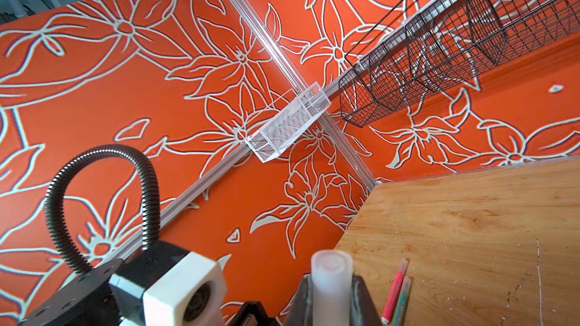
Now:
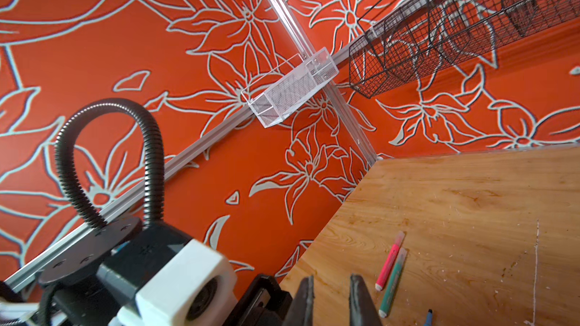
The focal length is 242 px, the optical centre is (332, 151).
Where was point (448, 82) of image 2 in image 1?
[436, 106]
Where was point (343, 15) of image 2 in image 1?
[332, 51]
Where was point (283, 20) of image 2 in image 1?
[275, 59]
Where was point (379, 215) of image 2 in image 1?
[382, 243]
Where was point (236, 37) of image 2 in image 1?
[231, 79]
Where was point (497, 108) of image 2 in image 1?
[486, 128]
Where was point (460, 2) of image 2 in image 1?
[437, 34]
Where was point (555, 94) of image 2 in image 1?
[538, 112]
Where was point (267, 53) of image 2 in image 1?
[262, 91]
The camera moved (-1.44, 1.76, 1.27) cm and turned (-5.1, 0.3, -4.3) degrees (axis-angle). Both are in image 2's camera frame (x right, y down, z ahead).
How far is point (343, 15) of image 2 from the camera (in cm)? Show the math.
In image 1: (332, 51)
Lens distortion: small, but non-square pixels can throw off triangulation
Estimated depth: about 68.8 cm
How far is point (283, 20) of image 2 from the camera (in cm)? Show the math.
In image 1: (275, 59)
Lens distortion: small, but non-square pixels can throw off triangulation
Estimated depth: about 82.5 cm
